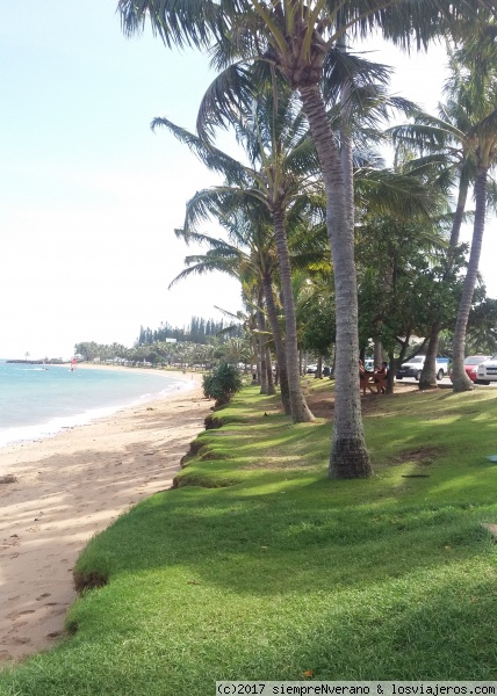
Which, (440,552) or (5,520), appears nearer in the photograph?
(440,552)

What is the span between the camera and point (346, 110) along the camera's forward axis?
385 inches

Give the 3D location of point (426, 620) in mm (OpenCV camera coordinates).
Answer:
(989, 1510, 3104)

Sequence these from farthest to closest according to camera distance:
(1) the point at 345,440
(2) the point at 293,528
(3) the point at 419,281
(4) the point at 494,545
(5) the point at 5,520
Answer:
1. (3) the point at 419,281
2. (5) the point at 5,520
3. (1) the point at 345,440
4. (2) the point at 293,528
5. (4) the point at 494,545

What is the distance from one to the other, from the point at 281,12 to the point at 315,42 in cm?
89

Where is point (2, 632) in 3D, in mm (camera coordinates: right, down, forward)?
(-2179, 2529, 4965)

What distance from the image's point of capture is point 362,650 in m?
2.97

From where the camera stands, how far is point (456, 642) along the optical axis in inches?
114

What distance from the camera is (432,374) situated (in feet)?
59.5

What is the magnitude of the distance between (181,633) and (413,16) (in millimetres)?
9017

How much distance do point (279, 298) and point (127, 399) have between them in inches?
1020

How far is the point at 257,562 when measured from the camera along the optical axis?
4.79 m

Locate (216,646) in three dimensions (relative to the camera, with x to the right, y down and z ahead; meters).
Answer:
(-0.18, 1.71, 3.20)

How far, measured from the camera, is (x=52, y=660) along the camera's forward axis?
11.0 ft

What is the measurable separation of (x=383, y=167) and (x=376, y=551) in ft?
37.3

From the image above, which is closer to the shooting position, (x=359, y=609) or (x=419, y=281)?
(x=359, y=609)

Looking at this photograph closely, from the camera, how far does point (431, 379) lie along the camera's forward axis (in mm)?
18156

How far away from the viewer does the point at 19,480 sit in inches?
516

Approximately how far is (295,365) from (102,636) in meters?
9.91

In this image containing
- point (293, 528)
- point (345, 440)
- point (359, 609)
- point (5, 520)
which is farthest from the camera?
point (5, 520)

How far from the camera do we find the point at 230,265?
75.9ft

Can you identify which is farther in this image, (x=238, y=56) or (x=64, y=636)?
(x=238, y=56)

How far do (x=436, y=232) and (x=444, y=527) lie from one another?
699 inches
